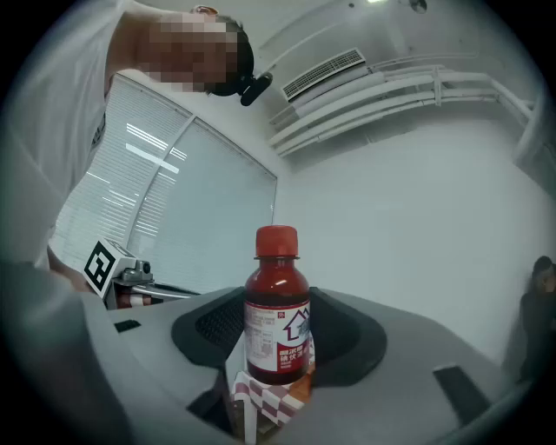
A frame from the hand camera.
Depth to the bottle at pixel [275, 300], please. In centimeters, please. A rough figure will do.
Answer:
Roughly 8 cm
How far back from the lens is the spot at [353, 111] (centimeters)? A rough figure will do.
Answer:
Roughly 97 cm
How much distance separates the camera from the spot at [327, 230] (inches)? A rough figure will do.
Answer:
Roughly 49 in
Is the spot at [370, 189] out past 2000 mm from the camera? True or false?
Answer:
False
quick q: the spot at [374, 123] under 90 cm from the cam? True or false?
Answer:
False
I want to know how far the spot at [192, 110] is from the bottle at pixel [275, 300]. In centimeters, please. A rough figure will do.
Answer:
Roughly 139 cm
